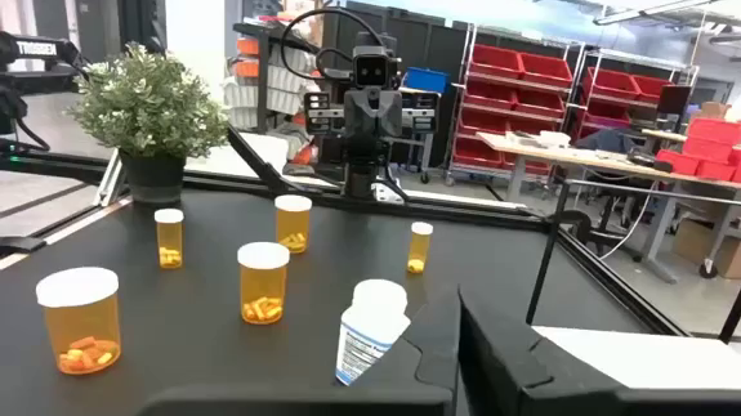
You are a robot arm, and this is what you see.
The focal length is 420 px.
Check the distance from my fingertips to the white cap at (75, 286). 30.7 cm.
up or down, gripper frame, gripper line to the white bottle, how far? 11.3 cm down.
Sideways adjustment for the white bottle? 4.0 cm left.
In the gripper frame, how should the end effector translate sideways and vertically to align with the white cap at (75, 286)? 24.8 cm left / 8.4 cm down.
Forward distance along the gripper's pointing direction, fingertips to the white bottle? 16.7 cm.
